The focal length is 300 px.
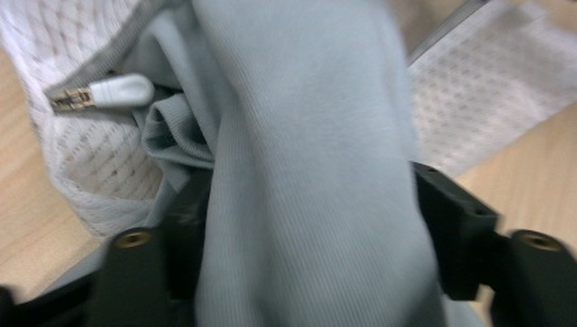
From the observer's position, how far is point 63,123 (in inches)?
3.40

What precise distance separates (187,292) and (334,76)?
61mm

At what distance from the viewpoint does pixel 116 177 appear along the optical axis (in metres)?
0.096

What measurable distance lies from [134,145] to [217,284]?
2.42 inches

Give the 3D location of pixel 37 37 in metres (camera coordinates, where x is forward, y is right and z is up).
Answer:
(0.085, -0.073, 0.037)

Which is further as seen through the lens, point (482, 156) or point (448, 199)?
point (482, 156)

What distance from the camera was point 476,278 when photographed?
70mm

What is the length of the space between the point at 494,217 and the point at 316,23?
0.208ft

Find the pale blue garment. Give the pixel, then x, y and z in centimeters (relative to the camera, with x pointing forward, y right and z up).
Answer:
[306,136], at (6.8, 0.4, 0.6)

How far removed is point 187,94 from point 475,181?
0.156 m

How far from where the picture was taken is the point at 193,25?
0.086m

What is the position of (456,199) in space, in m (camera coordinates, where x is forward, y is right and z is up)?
(0.072, 0.041, -0.009)

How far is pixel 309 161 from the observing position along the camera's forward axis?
2.59 inches

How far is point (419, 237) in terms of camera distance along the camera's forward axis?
0.066 m

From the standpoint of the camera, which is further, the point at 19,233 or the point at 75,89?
the point at 19,233

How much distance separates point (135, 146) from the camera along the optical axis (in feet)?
0.328

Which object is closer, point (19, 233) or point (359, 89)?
point (359, 89)

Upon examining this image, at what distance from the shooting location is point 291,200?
63 millimetres
